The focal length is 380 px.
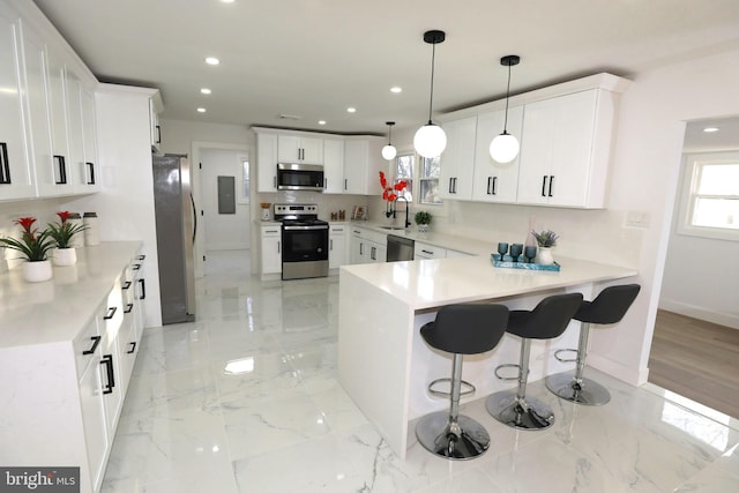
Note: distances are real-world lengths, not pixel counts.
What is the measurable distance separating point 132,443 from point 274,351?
135cm

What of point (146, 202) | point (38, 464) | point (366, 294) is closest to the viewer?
point (38, 464)

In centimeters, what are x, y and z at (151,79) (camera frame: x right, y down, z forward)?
(-196, -151, 343)

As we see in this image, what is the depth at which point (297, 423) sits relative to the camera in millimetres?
2381

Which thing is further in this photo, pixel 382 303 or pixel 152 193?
pixel 152 193

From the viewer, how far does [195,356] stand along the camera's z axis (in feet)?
10.6

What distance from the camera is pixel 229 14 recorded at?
2.14m

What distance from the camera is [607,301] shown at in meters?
2.52

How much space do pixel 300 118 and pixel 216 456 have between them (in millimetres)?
4127

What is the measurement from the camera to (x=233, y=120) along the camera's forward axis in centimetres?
540

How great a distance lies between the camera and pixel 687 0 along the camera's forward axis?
1.84 metres

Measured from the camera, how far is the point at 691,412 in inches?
103

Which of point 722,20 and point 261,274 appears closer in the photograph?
point 722,20

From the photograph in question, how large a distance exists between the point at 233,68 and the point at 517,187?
2666 mm

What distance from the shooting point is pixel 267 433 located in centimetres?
228

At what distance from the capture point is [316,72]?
10.3 feet

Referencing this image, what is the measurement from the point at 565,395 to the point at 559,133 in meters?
2.05

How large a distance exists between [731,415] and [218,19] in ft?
13.7

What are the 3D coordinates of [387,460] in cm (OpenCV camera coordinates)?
(10, 117, 209)

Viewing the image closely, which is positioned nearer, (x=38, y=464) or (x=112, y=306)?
(x=38, y=464)

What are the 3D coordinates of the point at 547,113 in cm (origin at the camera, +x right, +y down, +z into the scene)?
(150, -112, 321)

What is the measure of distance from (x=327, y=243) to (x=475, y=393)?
3.80 metres

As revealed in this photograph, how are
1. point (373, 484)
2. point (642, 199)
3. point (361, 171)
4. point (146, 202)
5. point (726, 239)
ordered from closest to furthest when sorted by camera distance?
point (373, 484) < point (642, 199) < point (146, 202) < point (726, 239) < point (361, 171)
